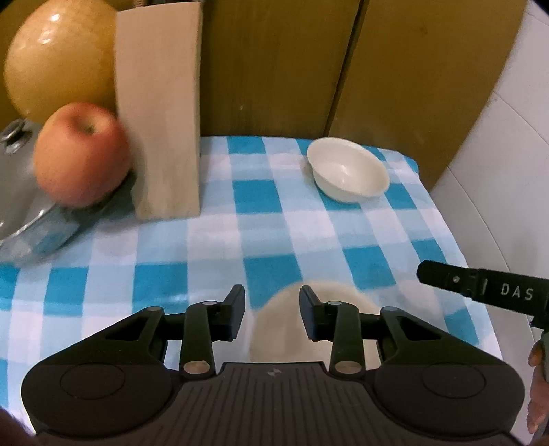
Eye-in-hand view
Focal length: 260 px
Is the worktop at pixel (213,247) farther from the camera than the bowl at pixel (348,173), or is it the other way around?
the bowl
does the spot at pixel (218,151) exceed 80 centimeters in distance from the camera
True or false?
false
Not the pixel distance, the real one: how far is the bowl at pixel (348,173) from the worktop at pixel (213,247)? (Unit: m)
0.220 meters
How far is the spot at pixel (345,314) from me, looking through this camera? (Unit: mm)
93 millimeters
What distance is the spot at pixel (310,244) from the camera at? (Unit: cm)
28.1 centimeters
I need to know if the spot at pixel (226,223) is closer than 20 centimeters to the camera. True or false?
false
